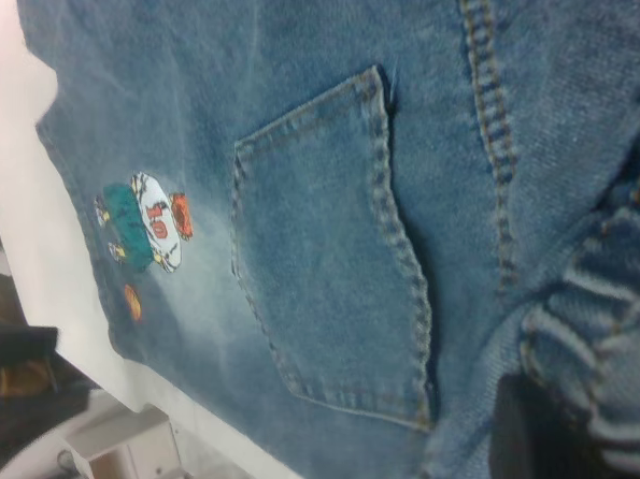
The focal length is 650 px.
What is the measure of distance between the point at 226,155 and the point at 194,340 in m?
0.153

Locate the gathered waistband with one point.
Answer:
[605, 303]

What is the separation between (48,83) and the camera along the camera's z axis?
506 millimetres

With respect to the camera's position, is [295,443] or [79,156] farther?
[79,156]

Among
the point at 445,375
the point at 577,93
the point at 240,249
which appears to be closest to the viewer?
the point at 577,93

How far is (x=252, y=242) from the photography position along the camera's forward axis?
0.305 metres

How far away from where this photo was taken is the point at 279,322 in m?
0.309

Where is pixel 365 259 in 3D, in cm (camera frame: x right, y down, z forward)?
(1.7, 0.7, 24.3)

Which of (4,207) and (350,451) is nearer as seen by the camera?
(350,451)

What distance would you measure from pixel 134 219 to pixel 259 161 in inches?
6.99

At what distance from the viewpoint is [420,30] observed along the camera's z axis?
0.626 ft

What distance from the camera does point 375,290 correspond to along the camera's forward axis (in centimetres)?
24.4

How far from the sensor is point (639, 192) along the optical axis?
0.150m

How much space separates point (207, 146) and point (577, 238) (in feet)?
0.638

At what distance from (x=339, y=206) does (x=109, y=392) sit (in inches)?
19.13

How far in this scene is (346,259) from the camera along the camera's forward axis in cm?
25.2

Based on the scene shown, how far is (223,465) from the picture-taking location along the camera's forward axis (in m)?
0.452

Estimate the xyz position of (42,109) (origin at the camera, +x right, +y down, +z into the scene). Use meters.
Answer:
(-0.227, -0.107, 0.538)
